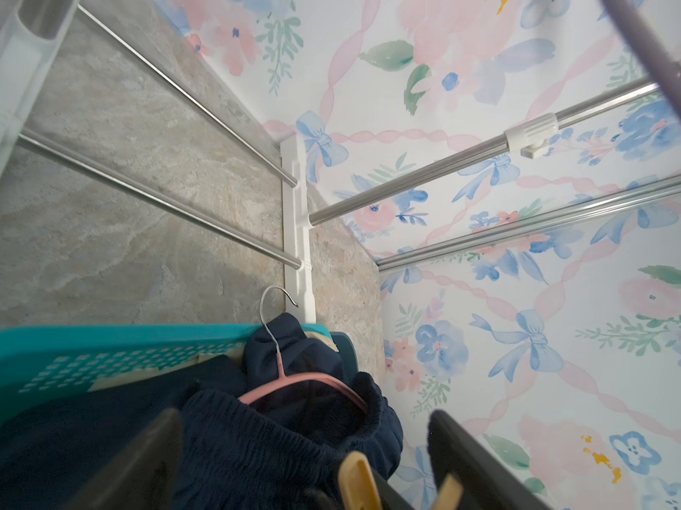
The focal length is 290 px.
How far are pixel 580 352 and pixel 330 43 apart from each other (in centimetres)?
79.1

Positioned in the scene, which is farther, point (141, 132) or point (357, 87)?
point (357, 87)

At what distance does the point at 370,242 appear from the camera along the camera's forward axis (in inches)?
36.94

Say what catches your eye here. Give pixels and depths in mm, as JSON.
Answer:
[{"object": "navy shorts", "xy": [261, 441], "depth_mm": 175}]

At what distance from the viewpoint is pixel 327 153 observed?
0.658 meters

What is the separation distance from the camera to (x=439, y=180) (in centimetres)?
74.1

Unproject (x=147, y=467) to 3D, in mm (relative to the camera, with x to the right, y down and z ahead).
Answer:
(-51, 53, 69)

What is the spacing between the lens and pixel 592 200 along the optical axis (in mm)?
794

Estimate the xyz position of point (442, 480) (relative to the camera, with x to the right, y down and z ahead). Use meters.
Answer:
(0.030, 0.063, 0.088)

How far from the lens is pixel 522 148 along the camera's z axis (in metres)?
0.391

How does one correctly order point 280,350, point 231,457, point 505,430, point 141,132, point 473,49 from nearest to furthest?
point 231,457 → point 280,350 → point 141,132 → point 473,49 → point 505,430

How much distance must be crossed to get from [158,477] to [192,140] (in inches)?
16.08

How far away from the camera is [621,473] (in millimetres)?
587

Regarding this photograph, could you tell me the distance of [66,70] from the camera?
10.21 inches

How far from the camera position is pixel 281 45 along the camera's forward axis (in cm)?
47.4

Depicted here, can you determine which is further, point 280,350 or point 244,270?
point 244,270

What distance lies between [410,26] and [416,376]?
0.756m

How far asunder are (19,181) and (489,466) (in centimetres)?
34.4
